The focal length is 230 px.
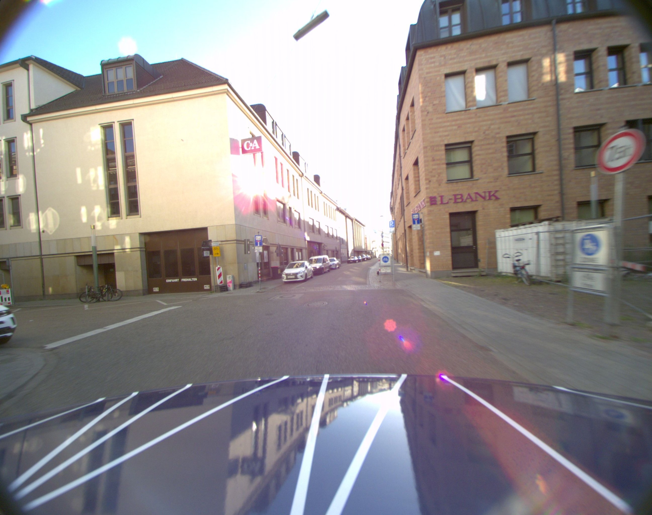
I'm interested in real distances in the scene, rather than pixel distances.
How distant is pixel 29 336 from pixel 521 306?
1460 centimetres

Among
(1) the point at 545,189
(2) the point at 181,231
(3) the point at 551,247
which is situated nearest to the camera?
(3) the point at 551,247

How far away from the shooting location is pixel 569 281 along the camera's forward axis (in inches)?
329

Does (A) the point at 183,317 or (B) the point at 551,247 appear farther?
(B) the point at 551,247

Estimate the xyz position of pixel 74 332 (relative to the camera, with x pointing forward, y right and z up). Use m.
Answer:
(7.00, -7.74, -2.22)

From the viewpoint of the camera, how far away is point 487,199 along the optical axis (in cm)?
1200

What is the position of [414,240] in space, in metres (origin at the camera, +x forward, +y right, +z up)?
(16.36, 6.23, 1.41)

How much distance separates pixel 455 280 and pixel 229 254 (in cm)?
1313

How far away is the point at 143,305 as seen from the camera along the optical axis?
11217mm

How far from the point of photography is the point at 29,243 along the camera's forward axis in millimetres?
15855

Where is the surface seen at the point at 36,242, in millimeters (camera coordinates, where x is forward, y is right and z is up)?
(15774, -20056, 1201)

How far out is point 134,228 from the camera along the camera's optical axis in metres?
14.8

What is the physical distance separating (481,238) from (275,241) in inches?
581

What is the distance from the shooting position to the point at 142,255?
1505 centimetres

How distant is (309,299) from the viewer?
9.29m

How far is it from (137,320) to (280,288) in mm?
7565

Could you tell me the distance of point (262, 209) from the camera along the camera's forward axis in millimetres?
17665

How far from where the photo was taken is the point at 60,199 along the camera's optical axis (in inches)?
606

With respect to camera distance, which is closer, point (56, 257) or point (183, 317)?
point (183, 317)

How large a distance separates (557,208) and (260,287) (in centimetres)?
1705

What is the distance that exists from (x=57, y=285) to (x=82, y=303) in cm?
526

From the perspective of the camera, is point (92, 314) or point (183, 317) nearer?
point (183, 317)

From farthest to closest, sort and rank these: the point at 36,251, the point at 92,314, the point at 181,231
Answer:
1. the point at 36,251
2. the point at 181,231
3. the point at 92,314
